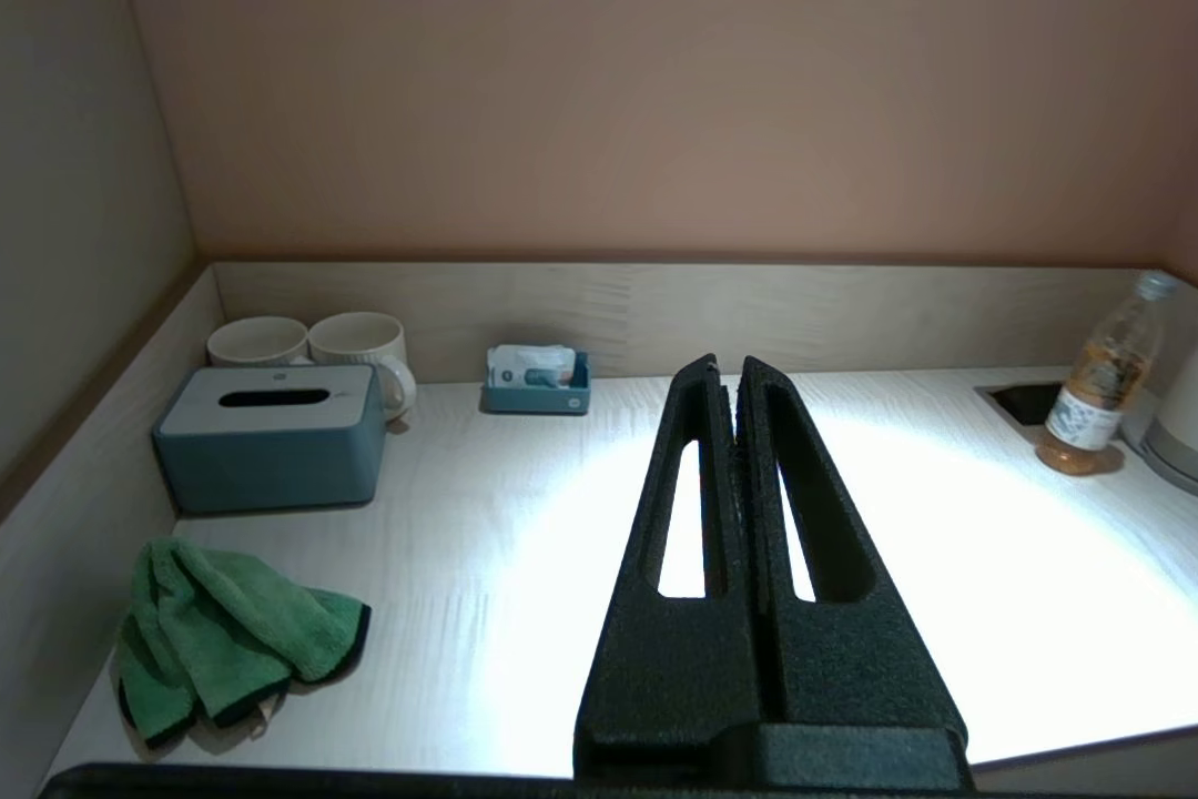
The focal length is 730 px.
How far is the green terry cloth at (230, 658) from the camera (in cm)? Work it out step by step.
Actual span ≈ 13.9 cm
Edges: (120, 633), (325, 680)
Span in the image = sqrt((325 - 120)^2 + (680 - 633)^2) = 210 px
Depth = focal length * actual span / span in the image = 730 * 13.9 / 210 = 48.3 cm
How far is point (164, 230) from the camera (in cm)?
63.7
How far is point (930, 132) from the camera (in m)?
0.82
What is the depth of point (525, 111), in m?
0.71
